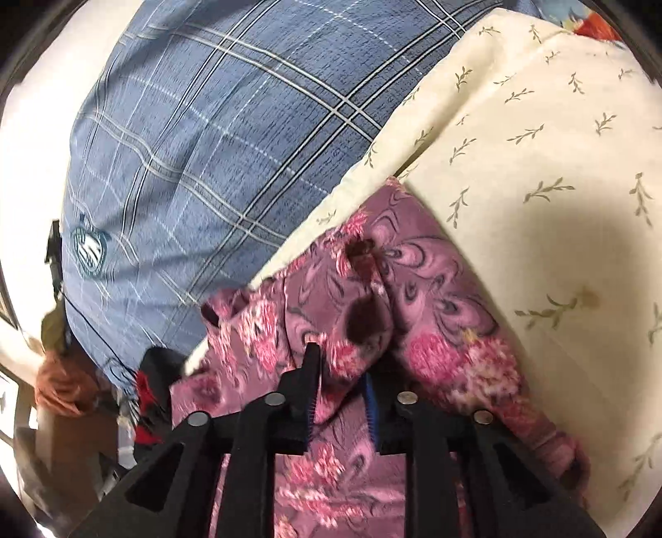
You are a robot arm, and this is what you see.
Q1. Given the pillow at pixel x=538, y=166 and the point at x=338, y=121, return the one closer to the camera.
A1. the pillow at pixel x=538, y=166

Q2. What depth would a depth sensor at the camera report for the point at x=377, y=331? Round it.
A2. 11 centimetres

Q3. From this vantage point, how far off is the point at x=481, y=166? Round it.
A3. 11 centimetres

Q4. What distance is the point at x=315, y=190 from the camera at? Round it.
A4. 23 centimetres

